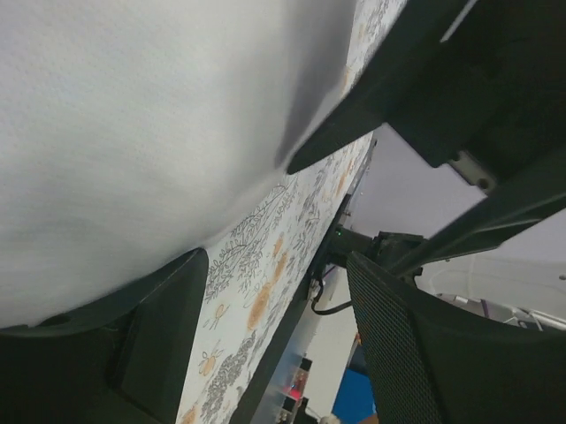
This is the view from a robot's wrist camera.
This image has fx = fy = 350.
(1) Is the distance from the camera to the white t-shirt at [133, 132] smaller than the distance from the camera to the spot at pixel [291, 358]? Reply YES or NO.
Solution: YES
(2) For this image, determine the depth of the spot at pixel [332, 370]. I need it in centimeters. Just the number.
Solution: 246.1
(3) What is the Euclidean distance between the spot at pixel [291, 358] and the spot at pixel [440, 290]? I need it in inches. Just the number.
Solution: 11.8
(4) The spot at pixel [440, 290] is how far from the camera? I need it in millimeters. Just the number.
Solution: 462
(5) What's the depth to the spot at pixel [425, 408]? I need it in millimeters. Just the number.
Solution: 71
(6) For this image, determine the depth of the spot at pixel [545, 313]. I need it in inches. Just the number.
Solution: 15.3
